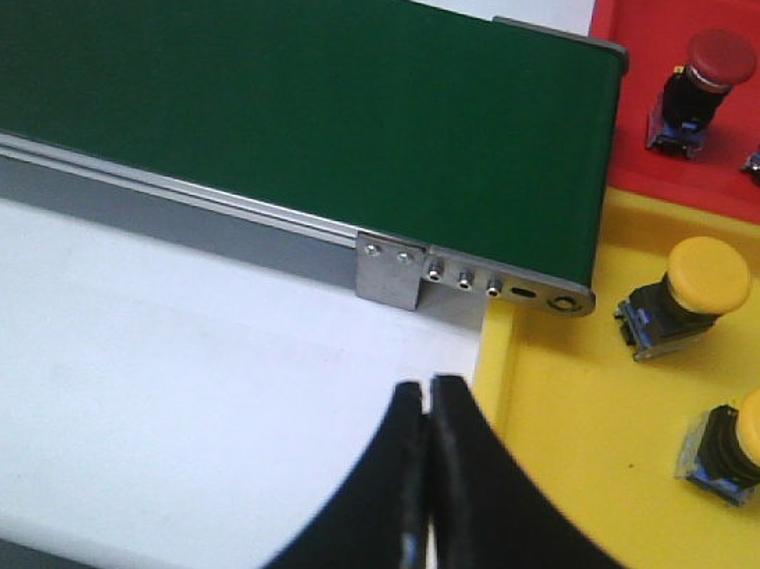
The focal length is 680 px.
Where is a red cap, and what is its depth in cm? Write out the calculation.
Location: (723, 56)
Edge pixels: (688, 57), (756, 57)
Span in pixels = 756 - 688 = 68 px
Real span ≈ 3.6 cm
Depth = focal length · real span / span in pixels = 680 · 3.6 / 68 = 36.0 cm
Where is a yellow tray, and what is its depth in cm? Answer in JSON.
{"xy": [592, 420], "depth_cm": 34.6}
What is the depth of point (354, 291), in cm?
37.3
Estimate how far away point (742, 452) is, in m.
0.285
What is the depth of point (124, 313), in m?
0.354
